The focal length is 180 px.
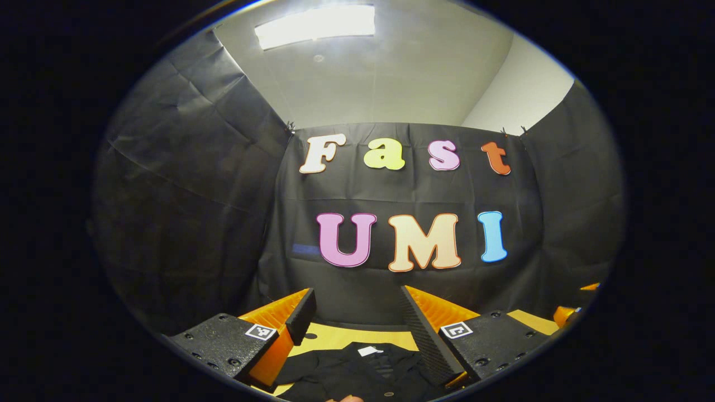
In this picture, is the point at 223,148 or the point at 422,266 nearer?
the point at 223,148

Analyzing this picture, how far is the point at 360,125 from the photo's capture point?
1.074 metres

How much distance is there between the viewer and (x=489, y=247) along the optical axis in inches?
25.05

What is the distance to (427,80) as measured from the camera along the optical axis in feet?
4.362

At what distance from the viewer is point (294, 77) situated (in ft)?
4.980

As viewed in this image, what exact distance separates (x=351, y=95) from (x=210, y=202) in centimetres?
204.0

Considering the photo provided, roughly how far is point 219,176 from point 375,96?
6.402 ft

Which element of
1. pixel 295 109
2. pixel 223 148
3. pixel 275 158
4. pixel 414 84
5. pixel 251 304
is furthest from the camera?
pixel 295 109

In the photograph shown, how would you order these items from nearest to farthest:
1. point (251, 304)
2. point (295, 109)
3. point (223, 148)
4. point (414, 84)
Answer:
point (223, 148) → point (251, 304) → point (414, 84) → point (295, 109)

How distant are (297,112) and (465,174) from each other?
94.84 inches

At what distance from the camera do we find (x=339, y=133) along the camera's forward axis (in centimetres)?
108.9

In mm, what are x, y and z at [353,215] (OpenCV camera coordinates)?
(-17, 69, 863)

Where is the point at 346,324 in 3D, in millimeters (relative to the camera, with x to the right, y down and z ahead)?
(-55, 673, 669)

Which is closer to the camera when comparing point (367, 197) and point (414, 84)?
point (367, 197)

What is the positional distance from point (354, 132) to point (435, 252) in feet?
3.024

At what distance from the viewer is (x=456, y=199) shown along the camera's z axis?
30.44 inches

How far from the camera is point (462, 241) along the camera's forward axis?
702 millimetres

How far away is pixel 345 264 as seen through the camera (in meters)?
0.795

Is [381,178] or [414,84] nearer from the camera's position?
[381,178]

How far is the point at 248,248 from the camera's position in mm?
767

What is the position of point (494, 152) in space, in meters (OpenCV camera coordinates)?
(0.804, -0.337, 0.767)

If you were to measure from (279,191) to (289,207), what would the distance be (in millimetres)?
154

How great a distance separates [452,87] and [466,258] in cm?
189.6
